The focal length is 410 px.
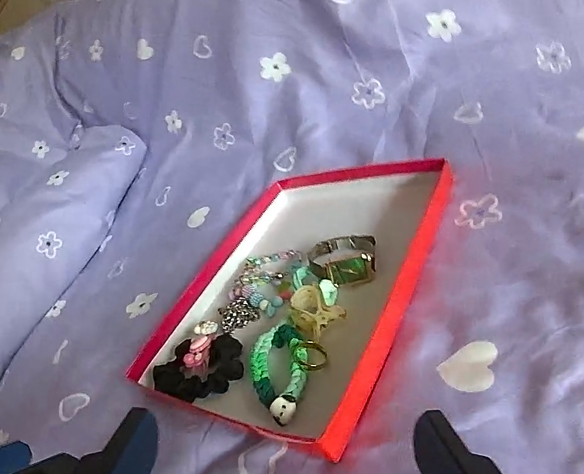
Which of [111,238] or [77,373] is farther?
[111,238]

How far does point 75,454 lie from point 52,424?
0.075 meters

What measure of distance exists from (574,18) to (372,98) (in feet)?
0.968

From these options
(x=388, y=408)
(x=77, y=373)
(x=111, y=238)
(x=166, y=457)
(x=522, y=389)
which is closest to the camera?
(x=522, y=389)

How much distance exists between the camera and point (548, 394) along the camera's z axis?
169mm

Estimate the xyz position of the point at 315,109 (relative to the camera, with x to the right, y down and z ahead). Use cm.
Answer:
(3.1, -17.4, 54.0)

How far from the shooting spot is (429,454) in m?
0.091

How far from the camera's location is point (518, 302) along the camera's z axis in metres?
0.229

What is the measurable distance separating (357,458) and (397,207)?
24.6cm

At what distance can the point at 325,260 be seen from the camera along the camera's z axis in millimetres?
359

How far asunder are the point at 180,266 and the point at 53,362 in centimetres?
21.3

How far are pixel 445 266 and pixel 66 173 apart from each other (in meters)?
0.670

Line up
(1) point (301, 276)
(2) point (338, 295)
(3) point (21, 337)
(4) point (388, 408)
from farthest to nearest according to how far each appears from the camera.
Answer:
(3) point (21, 337), (1) point (301, 276), (2) point (338, 295), (4) point (388, 408)

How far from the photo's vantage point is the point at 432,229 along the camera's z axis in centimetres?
32.0

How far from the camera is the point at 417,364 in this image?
0.756ft

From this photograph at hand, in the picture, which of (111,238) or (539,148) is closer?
(539,148)

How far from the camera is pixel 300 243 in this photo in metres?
0.413

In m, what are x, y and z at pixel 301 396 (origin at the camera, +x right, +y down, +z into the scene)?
(0.006, 0.103, 0.255)

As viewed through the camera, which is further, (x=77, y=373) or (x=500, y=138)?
(x=77, y=373)

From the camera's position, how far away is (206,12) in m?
0.562

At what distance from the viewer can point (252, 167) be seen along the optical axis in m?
0.583

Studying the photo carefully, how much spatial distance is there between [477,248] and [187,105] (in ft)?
1.795

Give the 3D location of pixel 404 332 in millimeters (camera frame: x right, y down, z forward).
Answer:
(74, 61, 257)
